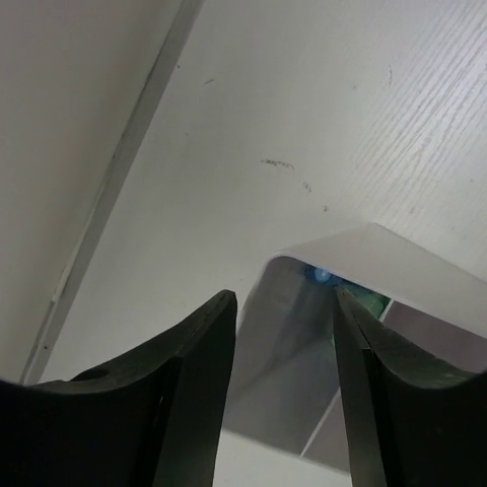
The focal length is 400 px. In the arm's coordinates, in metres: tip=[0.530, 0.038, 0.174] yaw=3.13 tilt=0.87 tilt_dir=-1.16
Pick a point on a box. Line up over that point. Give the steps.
Box: pixel (428, 272)
Where the gripper would land: (323, 281)
Offset right in the picture ≈ 0.038 m
Offset up in the picture ≈ -0.003 m
Picture right, in the arm's axes = (cos(yaw), sin(yaw)) = (cos(3.13), sin(3.13)) = (-1.000, 0.012)
Picture up, in the arm's axes = (-sin(yaw), cos(yaw)) = (-0.012, -1.000)
Move = offset right × picture right + offset up × picture up = 0.038 × (-1.000, 0.012) + (-0.003) × (-0.012, -1.000) = (-0.038, 0.003) m
New position = tip + move = (0.530, 0.038) + (-0.038, 0.003) = (0.492, 0.041) m
Length of the move = √((-0.038)² + 0.003²) = 0.038 m
Lined up before the move (within 0.02 m)? 0.038 ≥ 0.02, so no
